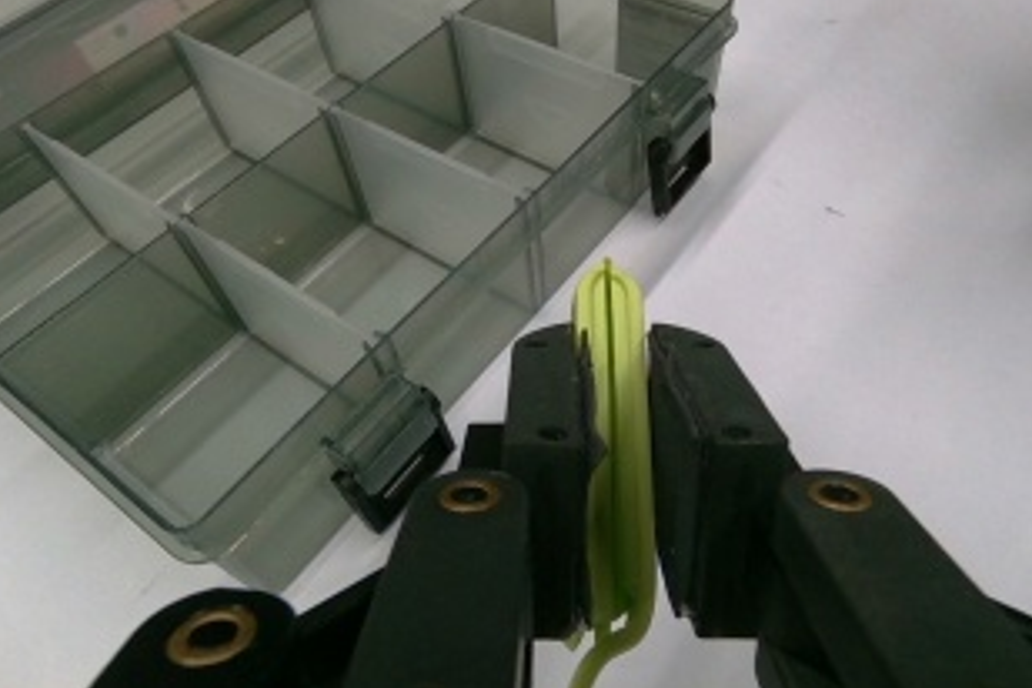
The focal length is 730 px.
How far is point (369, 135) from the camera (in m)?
0.182
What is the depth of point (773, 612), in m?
0.077
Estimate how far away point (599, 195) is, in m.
0.191
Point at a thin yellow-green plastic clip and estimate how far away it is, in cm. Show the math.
Pixel: (619, 556)
Edge pixels: (610, 660), (620, 273)
Apparent size = √((620 − 610)² + (660 − 273)²) = 387 px
Physical size ≈ 5.0 cm
Distance = focal length × physical size / apparent size = 730 × 5.0 / 387 = 9.4 cm
